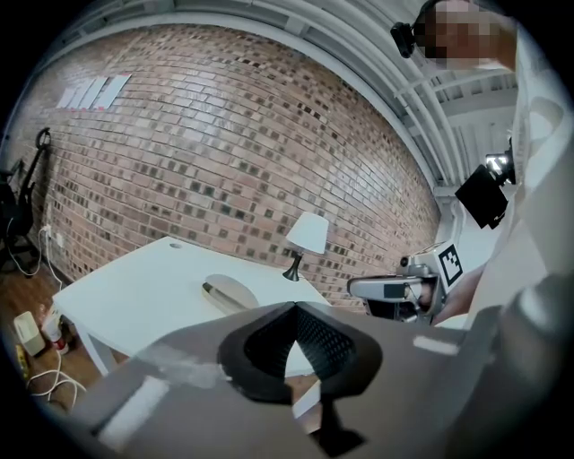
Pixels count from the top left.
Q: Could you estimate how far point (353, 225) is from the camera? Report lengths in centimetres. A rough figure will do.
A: 93 cm.
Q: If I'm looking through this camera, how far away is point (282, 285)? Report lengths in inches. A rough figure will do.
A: 23 in.
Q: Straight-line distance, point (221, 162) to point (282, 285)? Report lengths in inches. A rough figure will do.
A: 26 in.
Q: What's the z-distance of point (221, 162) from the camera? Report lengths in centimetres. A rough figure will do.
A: 59 cm.
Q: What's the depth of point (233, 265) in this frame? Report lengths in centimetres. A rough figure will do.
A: 59 cm.
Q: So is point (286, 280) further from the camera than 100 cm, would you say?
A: No.
